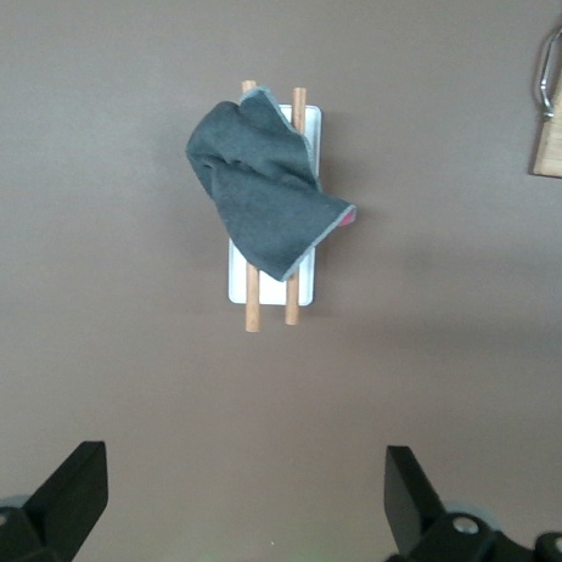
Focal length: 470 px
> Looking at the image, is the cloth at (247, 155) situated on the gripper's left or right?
Left
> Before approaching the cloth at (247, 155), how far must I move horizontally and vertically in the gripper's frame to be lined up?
1.8 cm to the left, 16.5 cm up
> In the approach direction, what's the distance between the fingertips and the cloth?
28.4 cm
